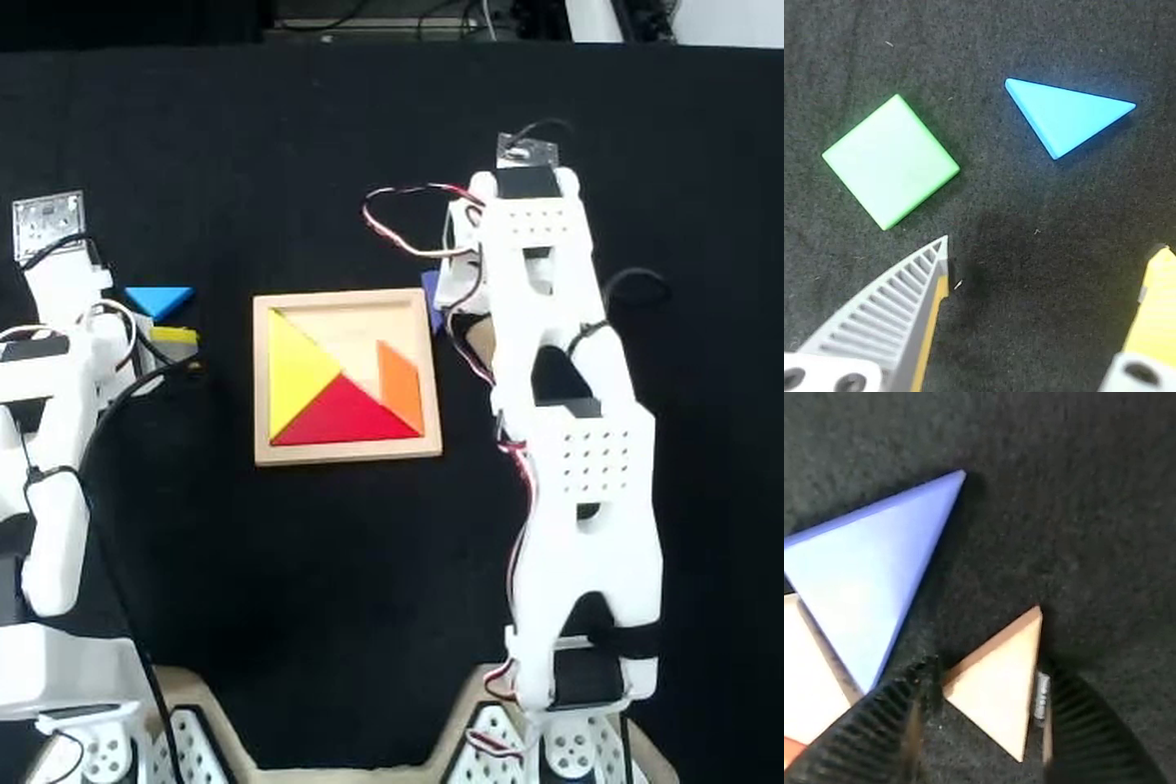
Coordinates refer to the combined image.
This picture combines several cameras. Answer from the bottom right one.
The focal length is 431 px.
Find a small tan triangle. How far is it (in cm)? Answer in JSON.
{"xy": [999, 689], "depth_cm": 12.0}
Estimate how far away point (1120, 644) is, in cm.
11.8
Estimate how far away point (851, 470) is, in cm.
10.0
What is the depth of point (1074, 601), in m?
0.113
